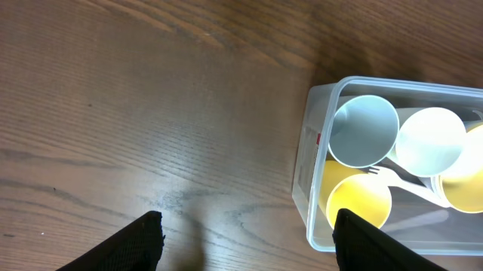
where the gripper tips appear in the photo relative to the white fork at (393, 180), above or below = below
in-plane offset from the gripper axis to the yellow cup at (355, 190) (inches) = right: 4.9, down: 4.1
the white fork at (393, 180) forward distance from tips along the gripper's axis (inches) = 8.9
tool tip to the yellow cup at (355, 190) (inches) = 8.6
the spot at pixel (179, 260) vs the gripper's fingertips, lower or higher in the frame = lower
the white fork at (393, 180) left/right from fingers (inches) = right: 8.8
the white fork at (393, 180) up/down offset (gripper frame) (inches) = down: 5.8
